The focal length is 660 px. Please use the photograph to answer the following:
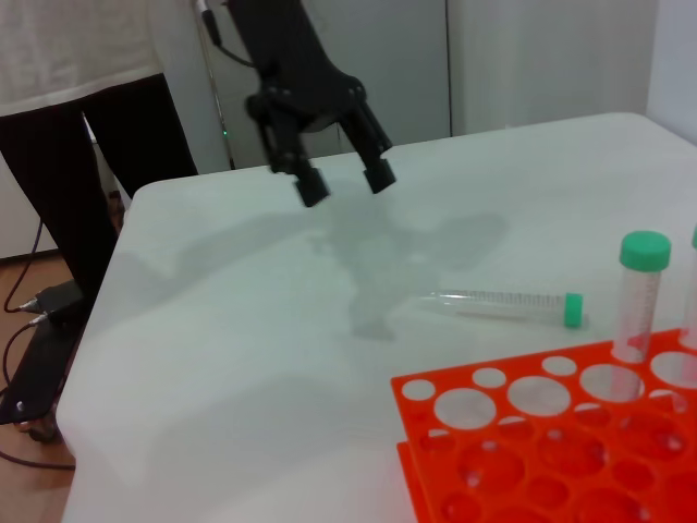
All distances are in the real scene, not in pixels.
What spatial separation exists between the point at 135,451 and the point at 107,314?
0.163 m

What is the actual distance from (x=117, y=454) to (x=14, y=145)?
1.032 metres

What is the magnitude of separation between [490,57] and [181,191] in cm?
92.5

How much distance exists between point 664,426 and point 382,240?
0.333 meters

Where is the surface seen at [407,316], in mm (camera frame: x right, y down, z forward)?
(40, 41, 501)

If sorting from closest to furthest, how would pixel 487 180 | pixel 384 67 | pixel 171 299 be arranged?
1. pixel 171 299
2. pixel 487 180
3. pixel 384 67

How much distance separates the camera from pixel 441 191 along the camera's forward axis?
686 millimetres

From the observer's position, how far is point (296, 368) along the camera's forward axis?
1.499ft

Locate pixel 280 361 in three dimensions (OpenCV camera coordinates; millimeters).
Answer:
(-53, 69, 465)

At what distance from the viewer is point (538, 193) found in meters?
0.666

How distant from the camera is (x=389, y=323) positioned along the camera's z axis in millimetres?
496

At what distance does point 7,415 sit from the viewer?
1511 millimetres

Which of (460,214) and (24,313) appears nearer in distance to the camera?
(460,214)

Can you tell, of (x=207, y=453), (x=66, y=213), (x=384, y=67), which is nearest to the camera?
(x=207, y=453)

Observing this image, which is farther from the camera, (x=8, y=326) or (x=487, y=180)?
(x=8, y=326)

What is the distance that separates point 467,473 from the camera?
0.972 ft

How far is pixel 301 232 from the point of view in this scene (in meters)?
0.629

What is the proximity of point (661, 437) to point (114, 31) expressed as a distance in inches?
48.84

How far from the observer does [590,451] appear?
30.9 centimetres

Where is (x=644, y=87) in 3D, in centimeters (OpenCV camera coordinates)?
(37.1, -22.6, 85.7)

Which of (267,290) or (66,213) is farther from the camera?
(66,213)

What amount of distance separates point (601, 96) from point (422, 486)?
875 mm

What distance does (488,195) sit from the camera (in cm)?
66.9
